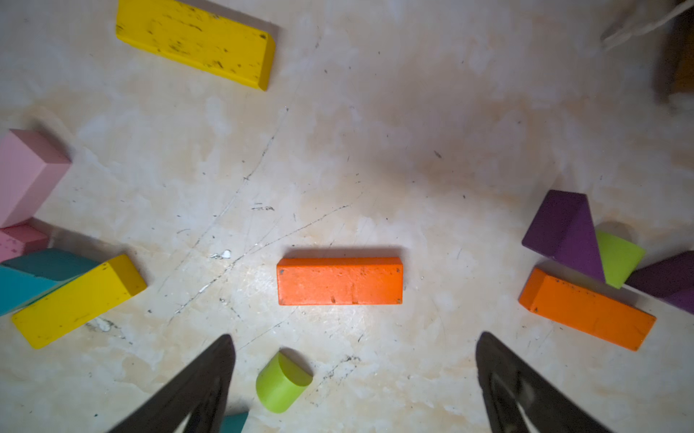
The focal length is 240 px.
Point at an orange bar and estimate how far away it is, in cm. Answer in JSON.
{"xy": [314, 281], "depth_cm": 17.5}
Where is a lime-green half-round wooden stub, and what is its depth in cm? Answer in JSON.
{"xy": [283, 381], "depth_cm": 18.6}
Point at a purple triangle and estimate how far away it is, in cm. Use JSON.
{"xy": [560, 236], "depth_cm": 16.2}
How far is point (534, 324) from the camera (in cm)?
19.9
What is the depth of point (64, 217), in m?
0.180
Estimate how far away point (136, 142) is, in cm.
17.4
